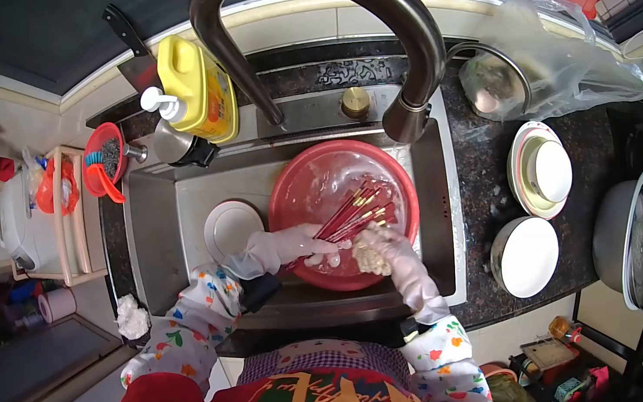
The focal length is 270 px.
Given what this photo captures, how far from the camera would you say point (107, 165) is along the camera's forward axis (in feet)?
1.527

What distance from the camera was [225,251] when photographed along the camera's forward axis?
688 mm

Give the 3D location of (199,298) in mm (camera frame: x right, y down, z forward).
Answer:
(-177, 136, 335)

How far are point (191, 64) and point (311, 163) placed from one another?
349mm

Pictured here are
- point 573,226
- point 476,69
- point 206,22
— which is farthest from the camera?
point 573,226

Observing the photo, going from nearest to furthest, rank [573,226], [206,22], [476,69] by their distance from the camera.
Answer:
[206,22]
[476,69]
[573,226]

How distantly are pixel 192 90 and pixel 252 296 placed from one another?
1.054 feet

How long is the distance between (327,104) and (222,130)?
7.66 inches

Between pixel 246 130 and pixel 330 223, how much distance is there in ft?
0.796

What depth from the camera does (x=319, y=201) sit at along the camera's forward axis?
59.9 cm

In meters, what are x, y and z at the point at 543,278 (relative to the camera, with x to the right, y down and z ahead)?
(0.424, 0.145, 0.364)

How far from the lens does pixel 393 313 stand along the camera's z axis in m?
0.470

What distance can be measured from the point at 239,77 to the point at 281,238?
0.874 feet

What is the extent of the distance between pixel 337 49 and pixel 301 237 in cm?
36.0

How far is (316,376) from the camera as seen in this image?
9.43 inches

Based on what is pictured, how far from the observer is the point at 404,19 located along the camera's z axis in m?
0.127

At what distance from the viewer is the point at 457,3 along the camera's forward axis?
305mm

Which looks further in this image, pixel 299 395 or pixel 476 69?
pixel 476 69

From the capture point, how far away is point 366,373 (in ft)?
0.917

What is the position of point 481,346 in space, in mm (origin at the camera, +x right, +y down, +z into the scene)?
(883, 808, 1129)

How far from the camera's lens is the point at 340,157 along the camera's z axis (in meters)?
0.597

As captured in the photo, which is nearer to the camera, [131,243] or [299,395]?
[299,395]

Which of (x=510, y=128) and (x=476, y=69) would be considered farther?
(x=510, y=128)
